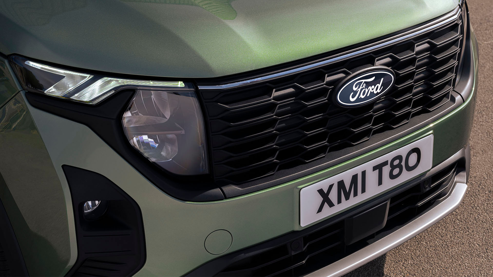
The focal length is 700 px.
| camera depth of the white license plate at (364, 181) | 213 centimetres |
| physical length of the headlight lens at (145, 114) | 56 centimetres |
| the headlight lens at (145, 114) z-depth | 189 centimetres |
